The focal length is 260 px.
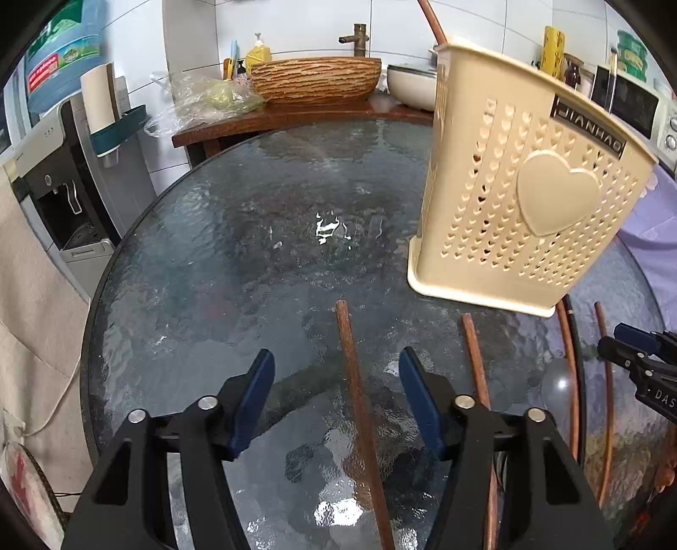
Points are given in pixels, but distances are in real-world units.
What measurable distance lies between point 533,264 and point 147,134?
3.044 feet

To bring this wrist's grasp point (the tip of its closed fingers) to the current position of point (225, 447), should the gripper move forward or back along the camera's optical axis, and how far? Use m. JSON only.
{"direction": "back", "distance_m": 0.070}

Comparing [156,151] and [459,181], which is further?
[156,151]

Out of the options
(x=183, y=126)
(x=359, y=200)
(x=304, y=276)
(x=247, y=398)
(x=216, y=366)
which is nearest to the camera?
(x=247, y=398)

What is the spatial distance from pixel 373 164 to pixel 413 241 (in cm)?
16.6

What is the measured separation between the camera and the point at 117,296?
0.581 feet

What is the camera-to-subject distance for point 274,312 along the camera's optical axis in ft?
0.56

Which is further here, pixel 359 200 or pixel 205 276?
pixel 359 200

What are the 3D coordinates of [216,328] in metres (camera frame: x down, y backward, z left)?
(0.030, -0.162, 0.083)

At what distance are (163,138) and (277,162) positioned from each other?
568 millimetres

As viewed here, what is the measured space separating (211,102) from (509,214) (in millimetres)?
762

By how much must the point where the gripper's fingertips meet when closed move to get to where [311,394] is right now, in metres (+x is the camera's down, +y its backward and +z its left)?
(0.027, -0.005, 0.014)

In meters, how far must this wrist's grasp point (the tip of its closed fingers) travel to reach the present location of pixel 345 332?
0.03

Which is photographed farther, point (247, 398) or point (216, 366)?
point (216, 366)

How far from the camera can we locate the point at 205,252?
20.9cm

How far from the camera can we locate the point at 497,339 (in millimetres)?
154

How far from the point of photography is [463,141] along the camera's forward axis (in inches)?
3.65

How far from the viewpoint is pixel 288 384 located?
13.9 centimetres

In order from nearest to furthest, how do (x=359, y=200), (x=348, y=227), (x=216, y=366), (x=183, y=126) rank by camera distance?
(x=216, y=366)
(x=348, y=227)
(x=359, y=200)
(x=183, y=126)

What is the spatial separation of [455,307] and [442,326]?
0.068 feet

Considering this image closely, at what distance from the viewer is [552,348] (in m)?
0.14

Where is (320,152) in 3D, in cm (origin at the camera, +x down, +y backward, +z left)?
(-19.4, -34.6, 2.6)

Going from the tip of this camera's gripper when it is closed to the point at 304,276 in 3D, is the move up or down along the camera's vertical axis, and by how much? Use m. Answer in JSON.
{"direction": "up", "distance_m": 0.041}

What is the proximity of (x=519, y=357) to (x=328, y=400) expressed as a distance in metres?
0.13

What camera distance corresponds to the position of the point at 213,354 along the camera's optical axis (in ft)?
0.49

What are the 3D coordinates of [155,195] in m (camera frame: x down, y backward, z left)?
(-0.310, -0.703, 0.634)

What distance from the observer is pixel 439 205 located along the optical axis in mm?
126
